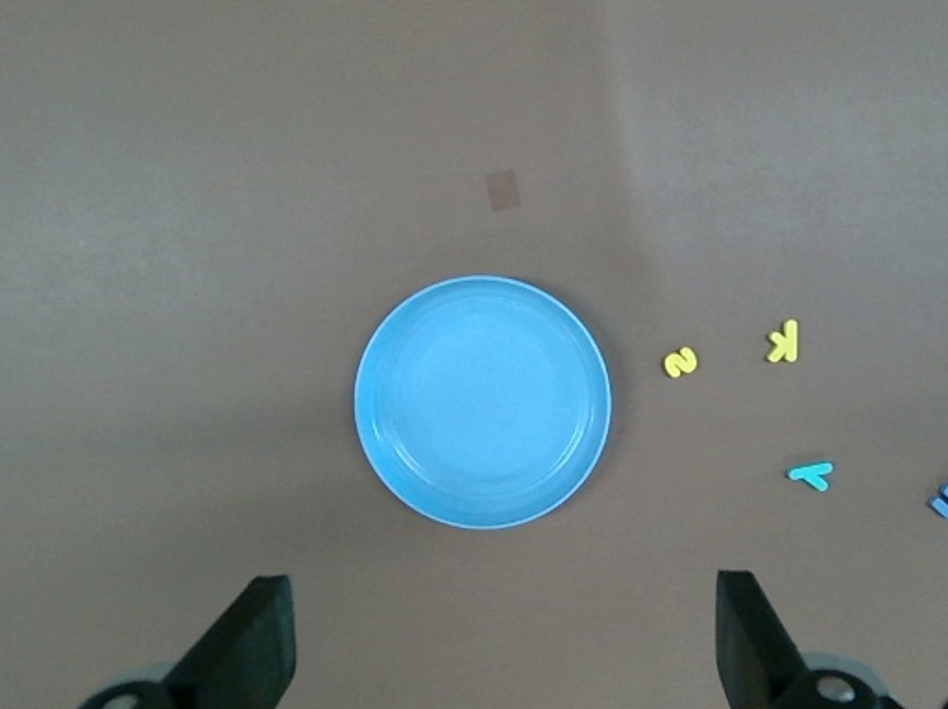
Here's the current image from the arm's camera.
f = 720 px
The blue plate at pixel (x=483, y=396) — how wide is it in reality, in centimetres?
19.8
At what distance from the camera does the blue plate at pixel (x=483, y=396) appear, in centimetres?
56.9
